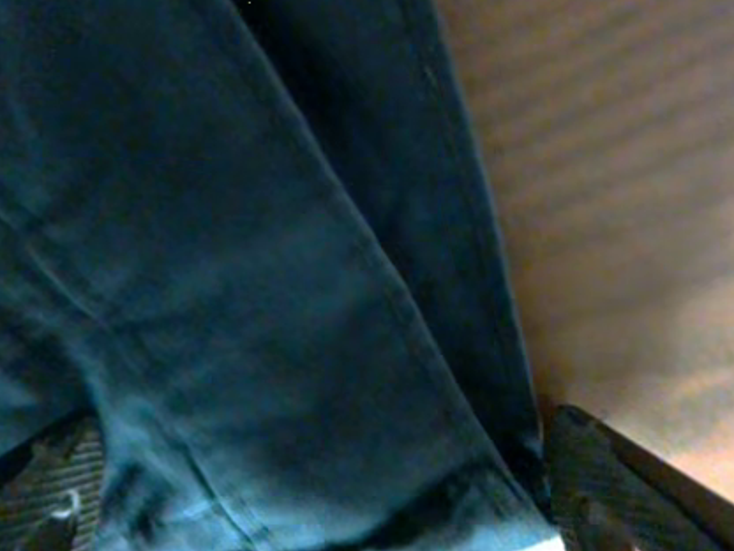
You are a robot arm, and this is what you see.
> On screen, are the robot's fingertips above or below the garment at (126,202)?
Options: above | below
below
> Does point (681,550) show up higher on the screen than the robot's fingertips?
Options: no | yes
no
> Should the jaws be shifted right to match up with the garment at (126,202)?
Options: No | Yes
No
